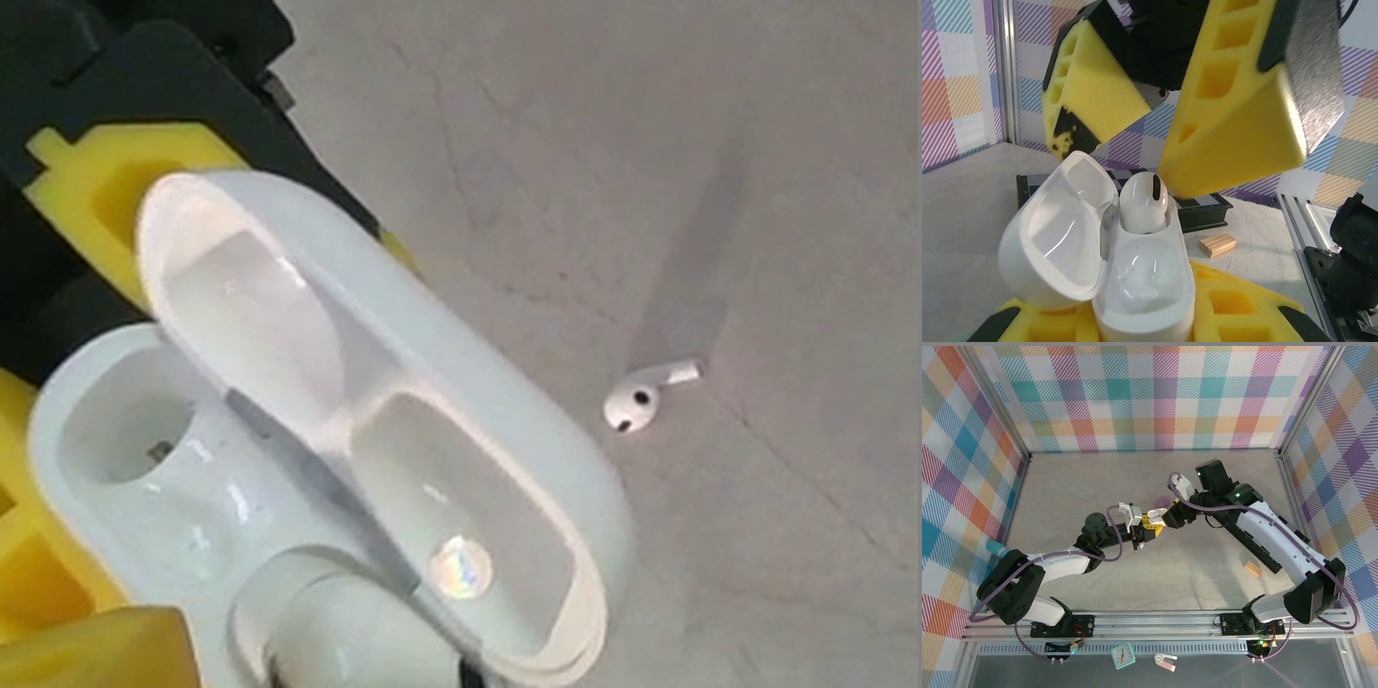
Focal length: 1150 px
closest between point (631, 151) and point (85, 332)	point (85, 332)
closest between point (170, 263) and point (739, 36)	point (170, 263)
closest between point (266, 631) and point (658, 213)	point (266, 631)
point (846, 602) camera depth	317mm
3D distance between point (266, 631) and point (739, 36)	316mm
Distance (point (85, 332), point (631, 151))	241mm
